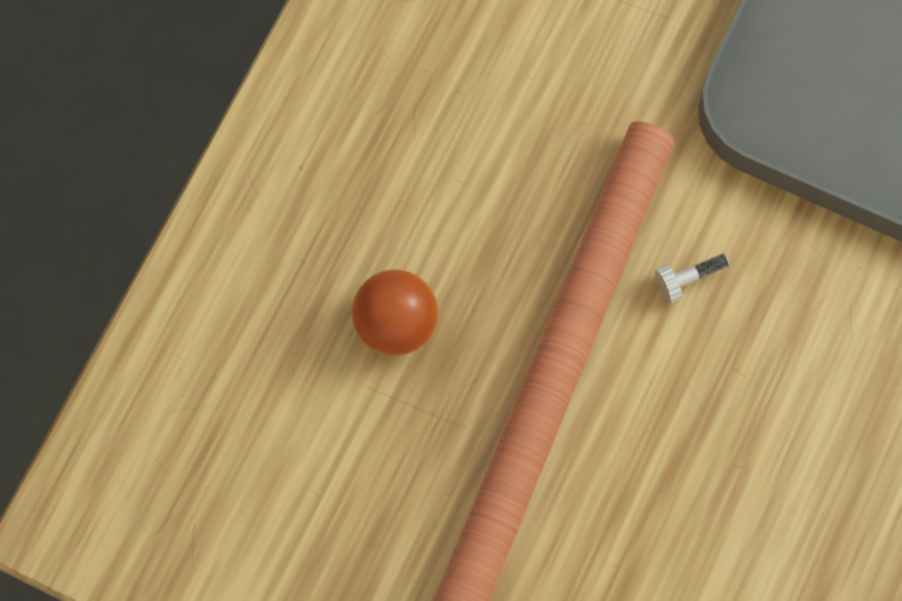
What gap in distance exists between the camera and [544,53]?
42.12 inches

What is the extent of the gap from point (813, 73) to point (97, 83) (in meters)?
1.042

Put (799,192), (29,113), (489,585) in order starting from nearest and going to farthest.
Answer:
(489,585), (799,192), (29,113)

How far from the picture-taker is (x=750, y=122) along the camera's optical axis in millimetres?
1057

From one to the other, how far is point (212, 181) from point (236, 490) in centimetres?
16.2

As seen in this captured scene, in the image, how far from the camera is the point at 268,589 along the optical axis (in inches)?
39.01

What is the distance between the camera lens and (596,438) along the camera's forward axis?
101.3 centimetres

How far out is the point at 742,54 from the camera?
1.067 meters

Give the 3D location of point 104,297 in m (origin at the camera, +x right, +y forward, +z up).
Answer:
(-0.322, 1.899, 0.003)

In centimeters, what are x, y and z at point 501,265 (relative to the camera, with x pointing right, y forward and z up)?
(2.6, 103.7, 1.8)

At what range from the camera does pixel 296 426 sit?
1.013m

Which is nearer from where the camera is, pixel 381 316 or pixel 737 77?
pixel 381 316

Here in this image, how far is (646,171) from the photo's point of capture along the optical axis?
1026 mm

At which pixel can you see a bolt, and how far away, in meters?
(686, 276), 1.022 meters

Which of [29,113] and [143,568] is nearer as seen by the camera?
[143,568]

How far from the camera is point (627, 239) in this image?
1.019m

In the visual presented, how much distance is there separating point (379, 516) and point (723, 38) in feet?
0.992

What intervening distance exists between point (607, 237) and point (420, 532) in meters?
0.173
